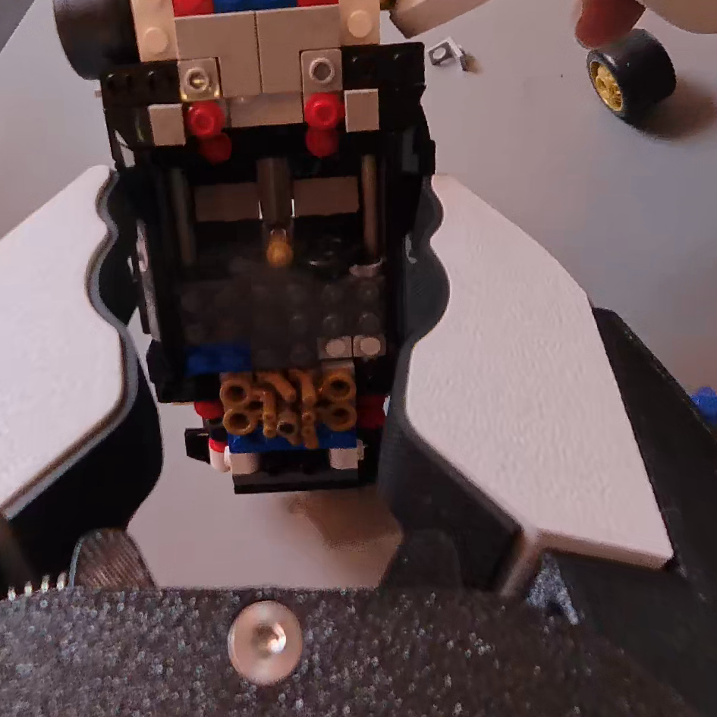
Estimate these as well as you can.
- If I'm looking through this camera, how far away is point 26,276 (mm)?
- 86 mm.
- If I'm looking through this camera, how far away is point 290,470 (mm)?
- 164 mm.
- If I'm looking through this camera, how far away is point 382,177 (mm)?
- 123 mm.
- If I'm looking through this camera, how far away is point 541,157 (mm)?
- 199 mm.
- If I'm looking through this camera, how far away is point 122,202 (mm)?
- 112 mm.
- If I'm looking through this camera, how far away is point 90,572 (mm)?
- 60 mm.
